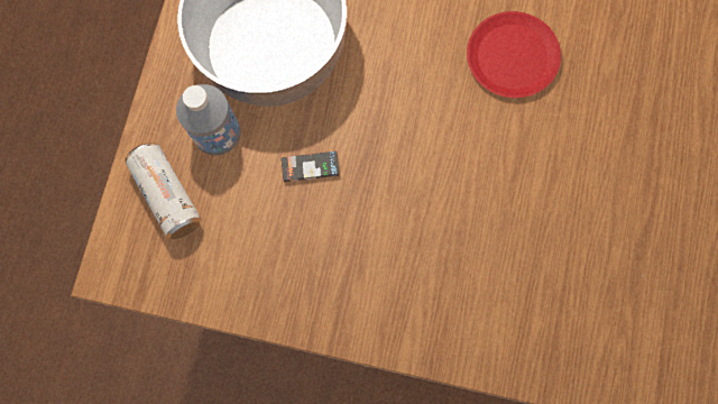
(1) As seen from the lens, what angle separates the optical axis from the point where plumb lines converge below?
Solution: Approximately 14°
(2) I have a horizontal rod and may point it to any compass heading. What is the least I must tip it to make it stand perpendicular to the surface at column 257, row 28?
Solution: Approximately 90°
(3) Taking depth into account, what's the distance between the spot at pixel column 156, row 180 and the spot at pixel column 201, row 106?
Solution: Approximately 138mm
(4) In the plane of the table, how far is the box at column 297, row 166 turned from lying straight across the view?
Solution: Approximately 7°
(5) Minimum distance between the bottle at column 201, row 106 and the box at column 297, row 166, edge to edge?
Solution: Approximately 70mm
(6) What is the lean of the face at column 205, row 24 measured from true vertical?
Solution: Approximately 18°
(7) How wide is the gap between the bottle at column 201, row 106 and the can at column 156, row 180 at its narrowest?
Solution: Approximately 44mm
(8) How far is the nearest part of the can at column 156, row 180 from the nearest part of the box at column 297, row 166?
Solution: Approximately 126mm
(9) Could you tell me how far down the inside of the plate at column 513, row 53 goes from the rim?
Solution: Approximately 9mm
